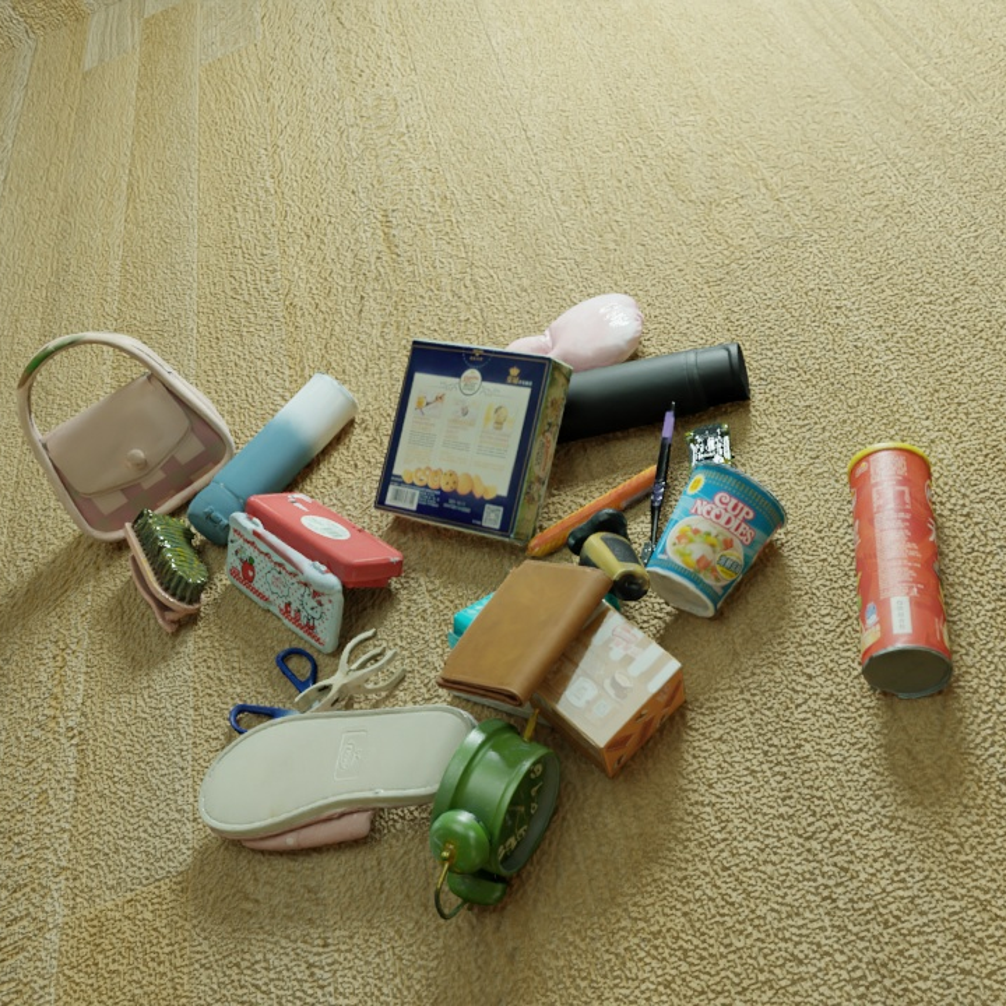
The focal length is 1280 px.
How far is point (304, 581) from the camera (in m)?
1.24
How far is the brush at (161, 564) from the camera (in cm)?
134.7
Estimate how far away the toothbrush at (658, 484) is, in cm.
120.2
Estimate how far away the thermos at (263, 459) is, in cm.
140.9
